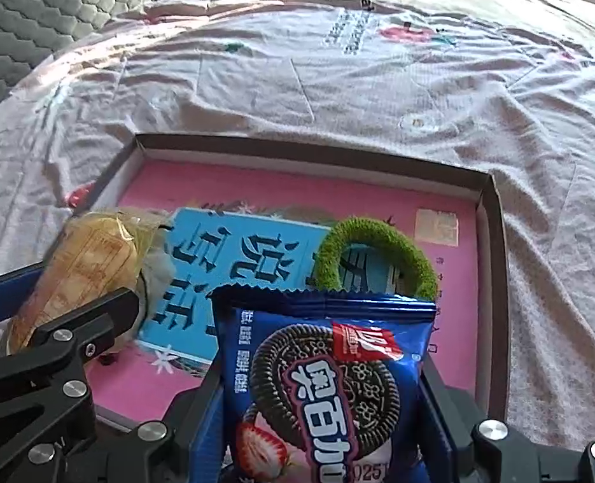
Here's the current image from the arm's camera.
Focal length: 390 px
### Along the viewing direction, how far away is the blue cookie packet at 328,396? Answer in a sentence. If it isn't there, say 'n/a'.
Its depth is about 9.5 cm.

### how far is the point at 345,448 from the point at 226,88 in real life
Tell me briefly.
Approximately 40.1 cm.

